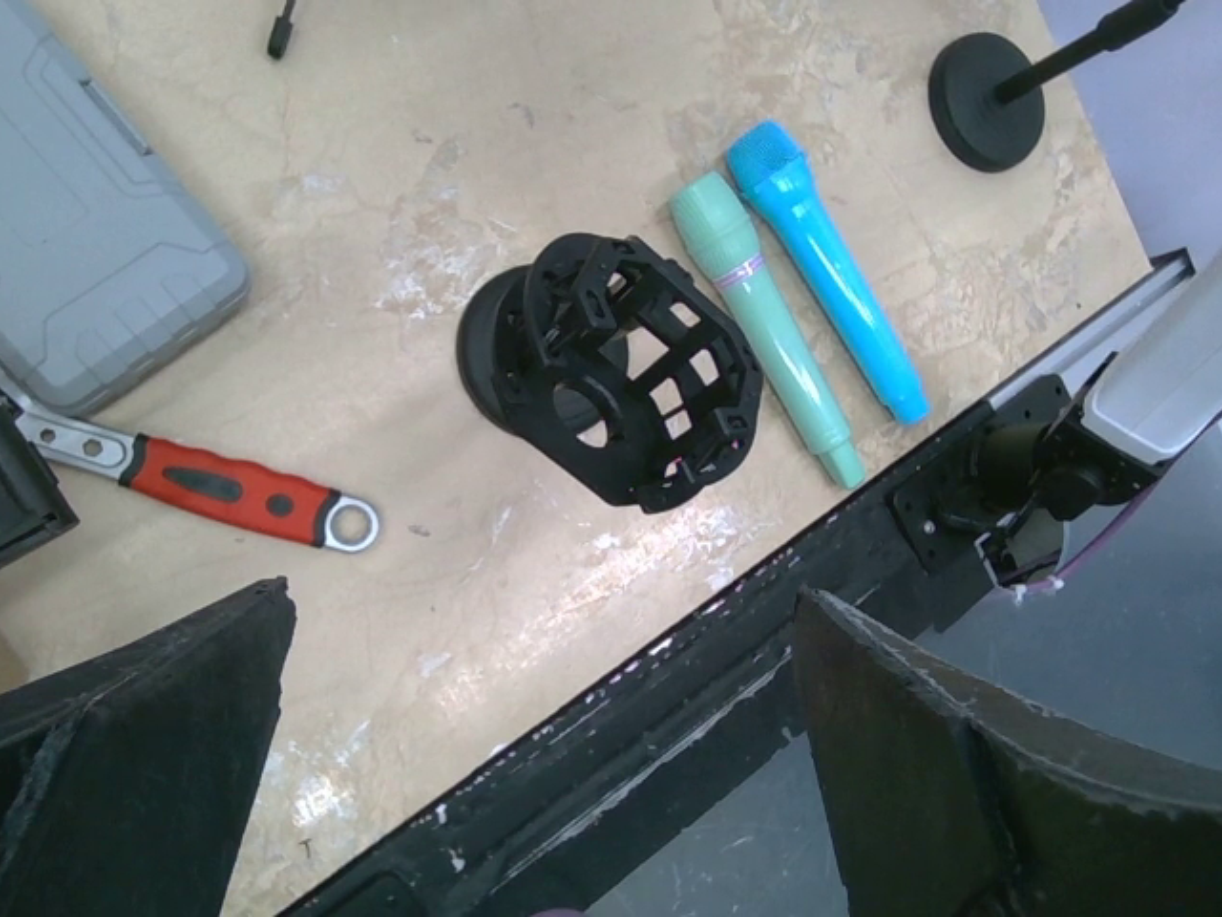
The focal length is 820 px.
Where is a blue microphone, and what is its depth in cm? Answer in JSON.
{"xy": [768, 167], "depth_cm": 53.7}
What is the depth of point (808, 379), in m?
0.552
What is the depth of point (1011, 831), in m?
0.074
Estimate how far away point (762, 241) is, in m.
0.577
